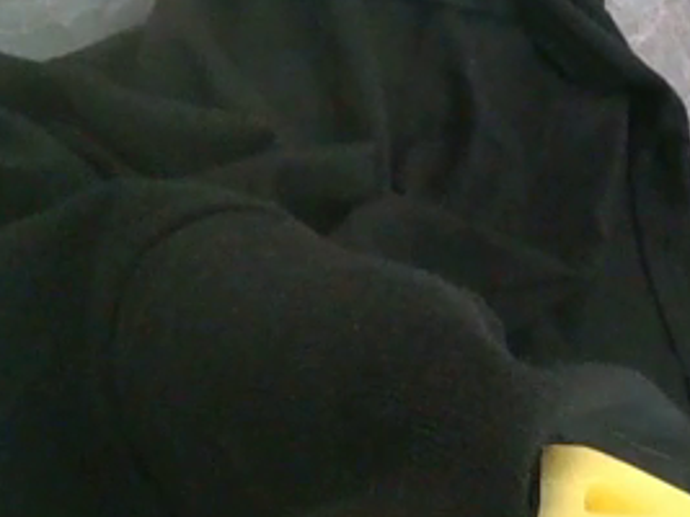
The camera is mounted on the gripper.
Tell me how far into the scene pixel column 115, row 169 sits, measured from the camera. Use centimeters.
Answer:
28.4 cm
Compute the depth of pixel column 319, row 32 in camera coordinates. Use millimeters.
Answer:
336 mm
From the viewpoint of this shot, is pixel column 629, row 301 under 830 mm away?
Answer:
Yes
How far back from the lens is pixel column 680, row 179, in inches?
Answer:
17.8 in
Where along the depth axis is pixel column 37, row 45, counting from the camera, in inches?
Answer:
13.1 in
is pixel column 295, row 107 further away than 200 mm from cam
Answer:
Yes
